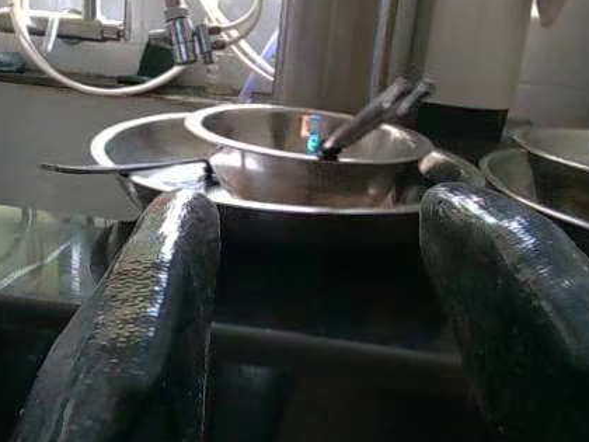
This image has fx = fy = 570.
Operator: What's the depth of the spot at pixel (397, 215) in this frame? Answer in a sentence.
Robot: It's 22.1 centimeters away.
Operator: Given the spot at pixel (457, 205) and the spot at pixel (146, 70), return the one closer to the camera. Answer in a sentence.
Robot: The spot at pixel (457, 205) is the nearer one.
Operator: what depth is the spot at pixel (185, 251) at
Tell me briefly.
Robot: Roughly 7.6 centimeters.
